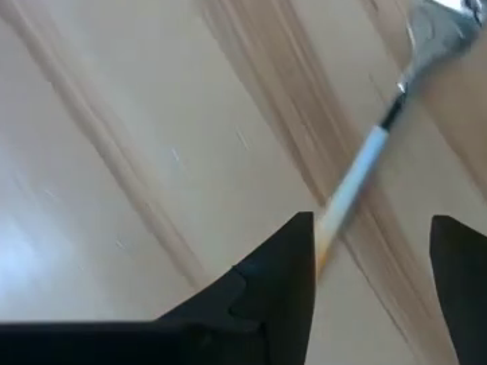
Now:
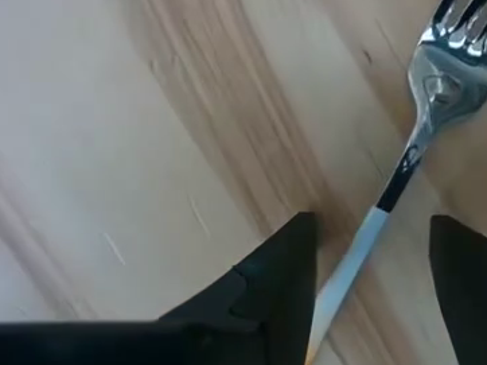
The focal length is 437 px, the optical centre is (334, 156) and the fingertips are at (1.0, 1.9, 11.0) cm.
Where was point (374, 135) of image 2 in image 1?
[379, 70]
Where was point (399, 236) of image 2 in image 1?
[398, 153]
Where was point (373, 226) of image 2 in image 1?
[376, 144]
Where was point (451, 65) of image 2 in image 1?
[442, 11]
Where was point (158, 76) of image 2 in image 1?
[210, 23]
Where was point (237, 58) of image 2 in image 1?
[271, 10]
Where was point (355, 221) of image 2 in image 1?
[360, 138]
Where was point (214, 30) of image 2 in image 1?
out of view
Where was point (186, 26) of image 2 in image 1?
out of view
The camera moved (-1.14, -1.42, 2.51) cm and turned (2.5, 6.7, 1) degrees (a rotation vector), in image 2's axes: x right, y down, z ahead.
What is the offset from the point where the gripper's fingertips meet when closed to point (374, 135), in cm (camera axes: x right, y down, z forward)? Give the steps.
Match in image 1: (379, 70)
Lens distortion: small
Corrected for the turn = (379, 70) rotated by (-2.5, -6.7, -1) degrees = (326, 90)
Parallax in x = 326 − 374 = -48 px
Pixels from centre = 326 − 334 = -8 px
Depth = (focal length × move right − pixels from centre × move ahead) / parallax = (437 × (-1.14) − (-8) × 2.51) / (-48) = (-498.18 − (-20.08)) / (-48) = -478.1 / (-48) = 10.0 cm
Right of the camera = (x − centre x) × depth / focal length = (374 − 334) × 10.0 / 437 = 0.9 cm
Down from the camera = (y − centre y) × depth / focal length = (135 − 156) × 10.0 / 437 = -0.5 cm
From the fingertips = (right, down, depth) − fingertips = (0.9, -0.5, 10.0) − (1.0, 1.9, 11.0) = (-0.1, -2.4, -1.0) cm
Is that point where the fingertips would close? no
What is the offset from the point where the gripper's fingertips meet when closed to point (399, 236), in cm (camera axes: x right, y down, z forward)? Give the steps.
Match in image 1: (398, 153)
Lens distortion: small
Corrected for the turn = (398, 153) rotated by (-2.5, -6.7, -1) degrees = (347, 171)
Parallax in y = 171 − 236 = -65 px
Pixels from centre = 171 − 156 = 15 px
Depth = (focal length × move down − pixels from centre × move ahead) / parallax = (437 × (-1.42) − 15 × 2.51) / (-65) = (-620.54 − 37.65) / (-65) = -658.19 / (-65) = 10.1 cm
Right of the camera = (x − centre x) × depth / focal length = (399 − 334) × 10.1 / 437 = 1.5 cm
Down from the camera = (y − centre y) × depth / focal length = (236 − 156) × 10.1 / 437 = 1.8 cm
From the fingertips = (right, down, depth) − fingertips = (1.5, 1.8, 10.1) − (1.0, 1.9, 11.0) = (0.5, -0.1, -0.9) cm
Is that point where the fingertips would close? yes
